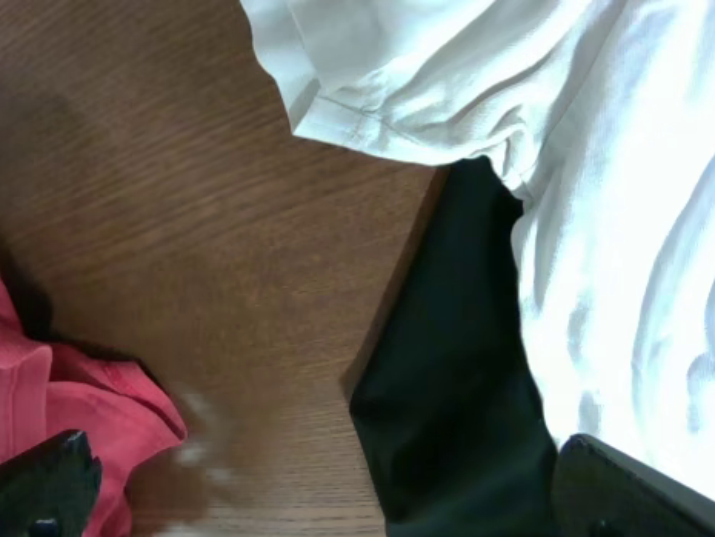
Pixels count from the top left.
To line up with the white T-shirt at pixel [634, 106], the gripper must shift right.
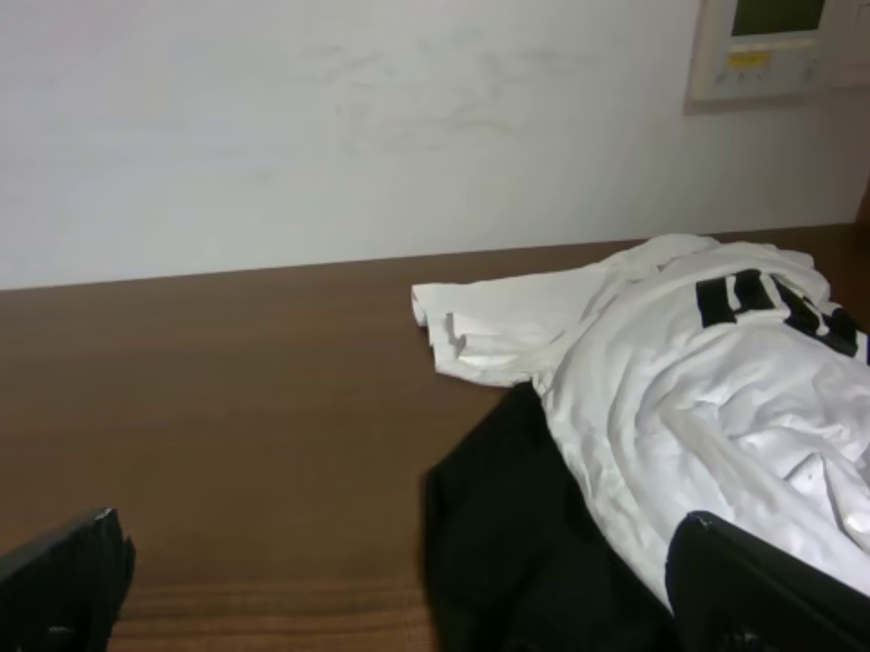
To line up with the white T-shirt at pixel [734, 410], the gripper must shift right.
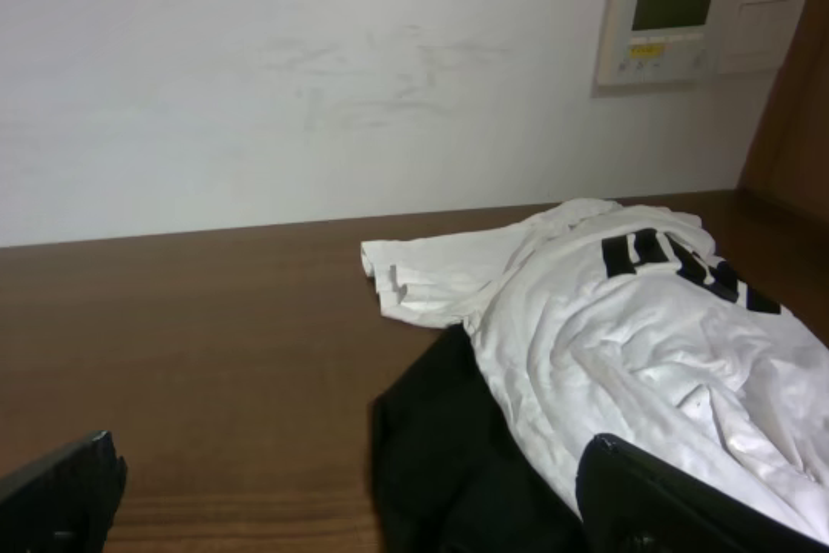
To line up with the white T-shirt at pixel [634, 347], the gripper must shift right.
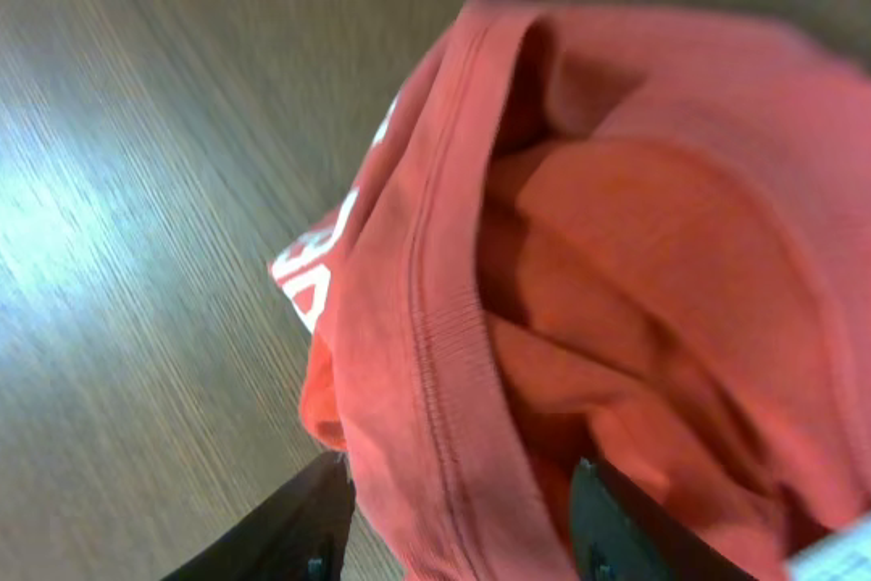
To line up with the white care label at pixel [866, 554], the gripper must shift right.
